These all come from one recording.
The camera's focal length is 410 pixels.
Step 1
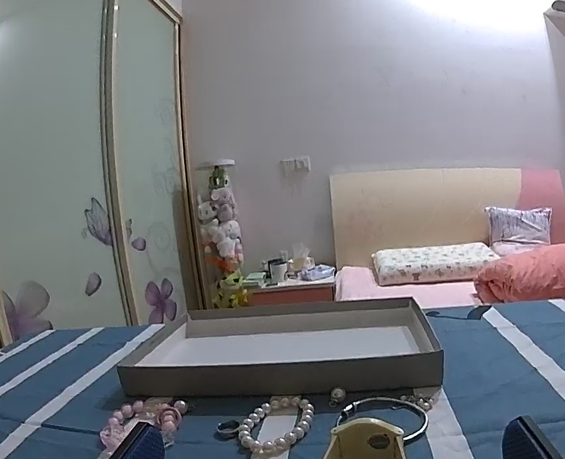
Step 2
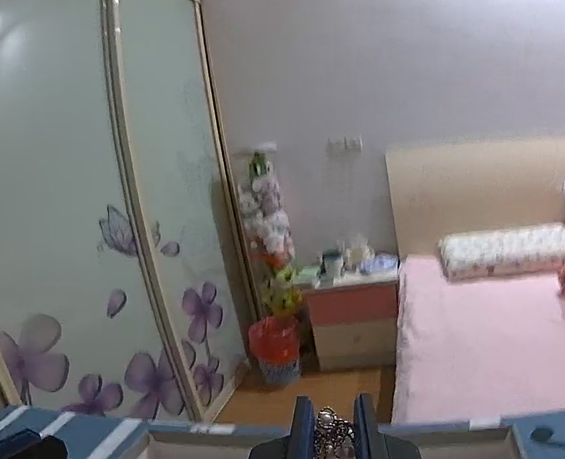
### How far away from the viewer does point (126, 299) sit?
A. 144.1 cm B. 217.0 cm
A

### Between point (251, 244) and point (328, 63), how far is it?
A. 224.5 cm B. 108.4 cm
B

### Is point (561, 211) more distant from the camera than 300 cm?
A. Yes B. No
B

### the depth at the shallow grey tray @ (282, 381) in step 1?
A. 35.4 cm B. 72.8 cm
A

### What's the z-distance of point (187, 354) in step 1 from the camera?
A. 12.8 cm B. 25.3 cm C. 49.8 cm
C

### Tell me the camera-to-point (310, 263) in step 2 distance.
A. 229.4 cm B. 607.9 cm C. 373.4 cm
A

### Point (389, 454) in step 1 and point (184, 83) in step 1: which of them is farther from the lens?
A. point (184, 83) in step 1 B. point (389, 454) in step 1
A

